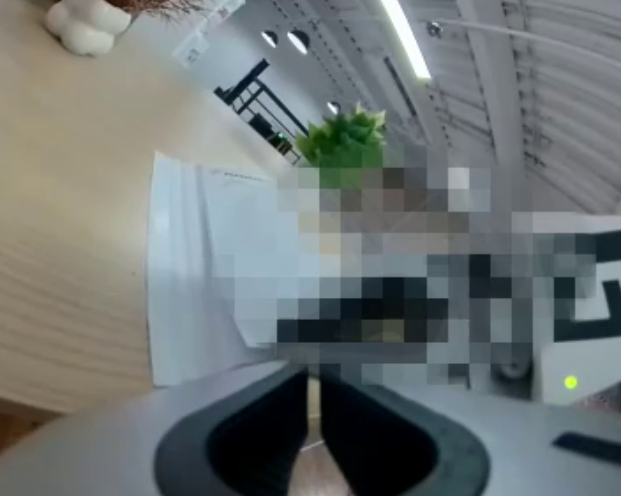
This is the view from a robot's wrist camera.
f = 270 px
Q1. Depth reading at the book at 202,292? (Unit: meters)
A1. 0.193m.

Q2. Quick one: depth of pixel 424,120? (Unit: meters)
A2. 3.771m.

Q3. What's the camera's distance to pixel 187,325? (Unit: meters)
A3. 0.164m.

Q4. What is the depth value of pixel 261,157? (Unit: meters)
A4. 0.705m.

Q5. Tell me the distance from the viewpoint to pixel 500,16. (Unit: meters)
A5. 1.447m.

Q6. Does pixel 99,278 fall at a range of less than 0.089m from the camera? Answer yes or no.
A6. No.

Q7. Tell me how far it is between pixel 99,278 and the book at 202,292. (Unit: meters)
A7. 0.074m.

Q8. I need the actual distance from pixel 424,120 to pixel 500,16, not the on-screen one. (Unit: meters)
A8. 2.339m.

